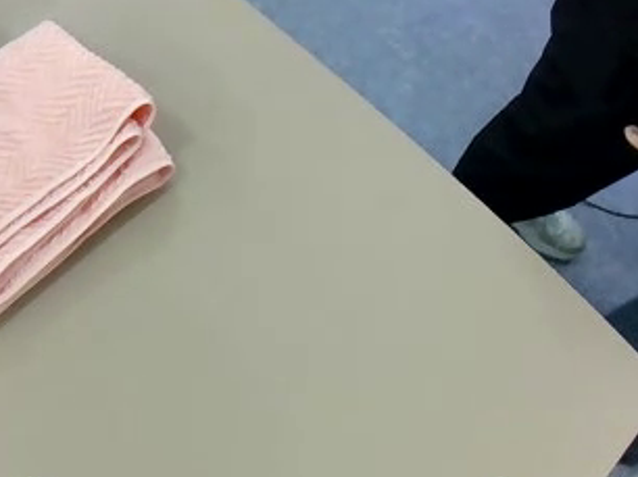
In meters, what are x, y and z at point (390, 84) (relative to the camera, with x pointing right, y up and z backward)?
(0.187, 0.394, -1.901)

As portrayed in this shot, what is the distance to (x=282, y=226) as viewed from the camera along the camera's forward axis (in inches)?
27.15

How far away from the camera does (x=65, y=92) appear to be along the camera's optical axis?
0.65m

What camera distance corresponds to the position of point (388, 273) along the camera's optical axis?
2.244 feet

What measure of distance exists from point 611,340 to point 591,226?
3.975 feet

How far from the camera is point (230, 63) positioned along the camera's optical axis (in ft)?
2.51

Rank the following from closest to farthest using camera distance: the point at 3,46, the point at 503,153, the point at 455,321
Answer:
1. the point at 455,321
2. the point at 3,46
3. the point at 503,153

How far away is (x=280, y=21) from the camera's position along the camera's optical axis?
1.94 metres

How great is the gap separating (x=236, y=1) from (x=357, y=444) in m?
0.49

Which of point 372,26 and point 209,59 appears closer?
point 209,59

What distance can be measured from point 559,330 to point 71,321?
1.461ft

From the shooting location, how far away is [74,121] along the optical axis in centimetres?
64.1

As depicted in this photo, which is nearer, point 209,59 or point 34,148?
point 34,148

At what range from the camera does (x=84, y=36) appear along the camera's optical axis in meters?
0.76

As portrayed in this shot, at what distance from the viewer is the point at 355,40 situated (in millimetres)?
1947

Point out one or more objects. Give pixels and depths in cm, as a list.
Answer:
- towel [3,173]: 61.5 cm

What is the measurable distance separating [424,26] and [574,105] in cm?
110.9

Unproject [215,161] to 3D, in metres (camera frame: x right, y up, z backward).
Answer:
(-0.097, 0.074, -0.711)
